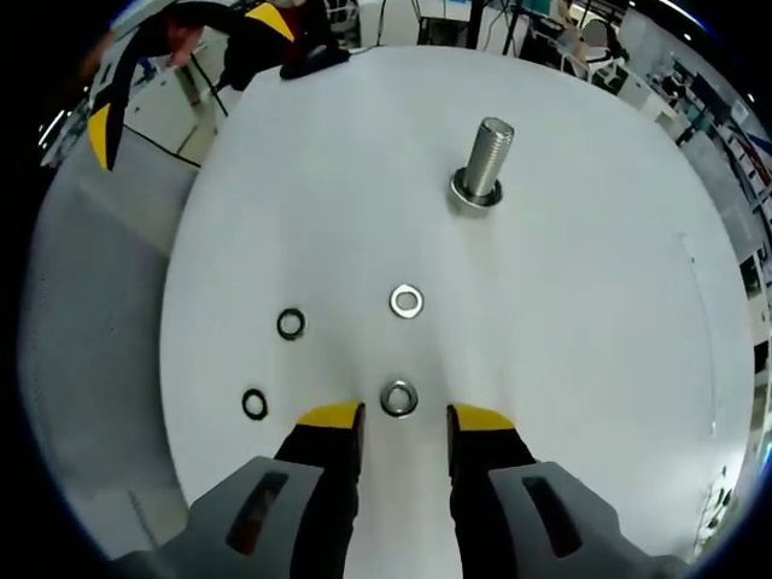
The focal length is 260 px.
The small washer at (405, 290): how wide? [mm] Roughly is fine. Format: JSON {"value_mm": 19}
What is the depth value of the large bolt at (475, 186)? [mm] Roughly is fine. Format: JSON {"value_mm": 138}
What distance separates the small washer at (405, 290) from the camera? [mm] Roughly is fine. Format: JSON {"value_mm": 142}
